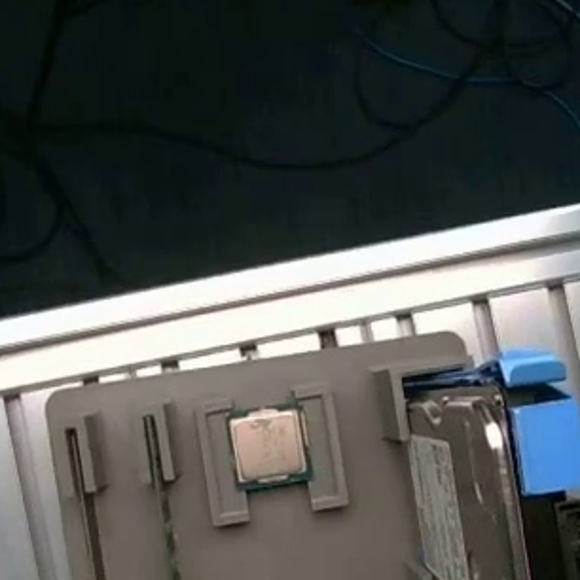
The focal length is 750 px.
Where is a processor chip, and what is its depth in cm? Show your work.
Location: (270, 433)
Edge pixels: (264, 408), (273, 485)
Apparent span = sqrt((273 - 264)^2 + (485 - 408)^2) = 78 px
Real span: about 3.7 cm
Depth = focal length * real span / apparent span = 750 * 3.7 / 78 = 35.6 cm
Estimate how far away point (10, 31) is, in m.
1.183
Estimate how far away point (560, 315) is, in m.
0.380
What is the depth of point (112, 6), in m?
1.184
